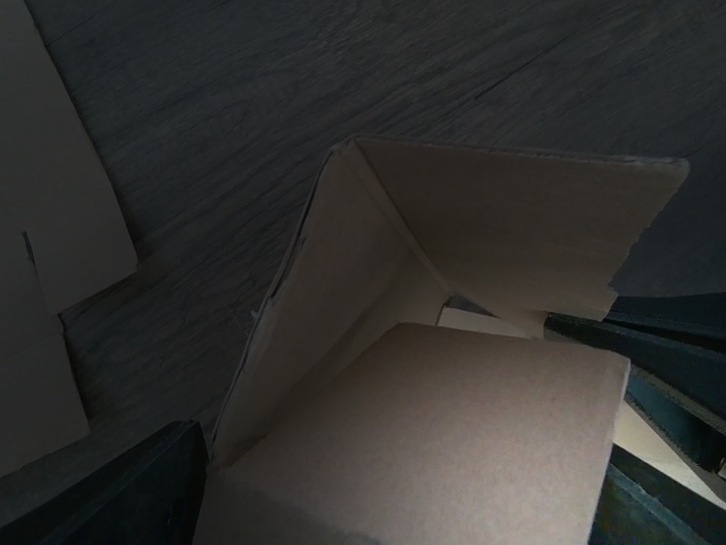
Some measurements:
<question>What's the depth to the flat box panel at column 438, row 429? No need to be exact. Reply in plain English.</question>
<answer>The range from the camera to the flat box panel at column 438, row 429 is 84mm.</answer>
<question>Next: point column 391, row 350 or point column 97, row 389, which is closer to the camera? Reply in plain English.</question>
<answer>Between point column 97, row 389 and point column 391, row 350, the nearer to the camera turns out to be point column 391, row 350.</answer>
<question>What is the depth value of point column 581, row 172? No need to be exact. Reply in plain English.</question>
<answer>Judging by eye, point column 581, row 172 is 81mm from the camera.</answer>
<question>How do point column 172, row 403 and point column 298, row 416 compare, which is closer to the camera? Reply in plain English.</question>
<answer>Of the two, point column 172, row 403 and point column 298, row 416, the one nearest the camera is point column 298, row 416.</answer>
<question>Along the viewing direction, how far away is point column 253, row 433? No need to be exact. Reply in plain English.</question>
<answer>The camera sees point column 253, row 433 at a depth of 89mm.</answer>
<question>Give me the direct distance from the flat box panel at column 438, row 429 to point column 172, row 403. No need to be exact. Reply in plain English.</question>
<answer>distance from the flat box panel at column 438, row 429 to point column 172, row 403 is roughly 218mm</answer>
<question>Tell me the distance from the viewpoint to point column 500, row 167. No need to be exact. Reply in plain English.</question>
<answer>Point column 500, row 167 appears at a camera distance of 89mm.</answer>
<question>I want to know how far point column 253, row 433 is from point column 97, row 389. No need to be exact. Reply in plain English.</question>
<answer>In the real scene, point column 253, row 433 and point column 97, row 389 are separated by 217mm, point to point.</answer>
